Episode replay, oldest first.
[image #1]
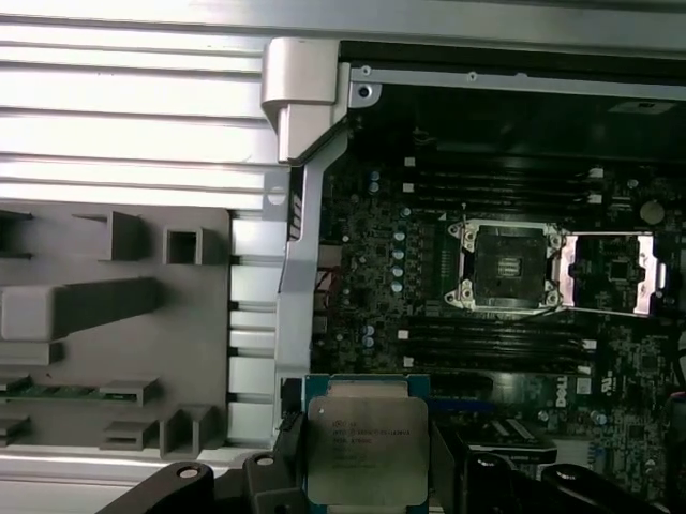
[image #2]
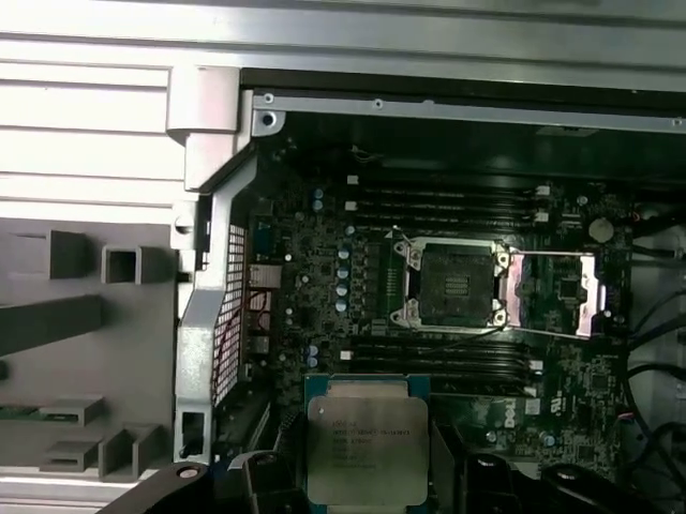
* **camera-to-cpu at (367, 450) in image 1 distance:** 15.0 centimetres
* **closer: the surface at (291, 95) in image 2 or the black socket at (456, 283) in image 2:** The surface at (291, 95) in image 2
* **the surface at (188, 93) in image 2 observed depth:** 19.1 centimetres
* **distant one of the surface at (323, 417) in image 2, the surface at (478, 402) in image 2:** The surface at (478, 402) in image 2
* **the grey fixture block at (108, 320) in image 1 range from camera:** 29.0 centimetres
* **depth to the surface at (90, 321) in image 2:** 34.3 centimetres
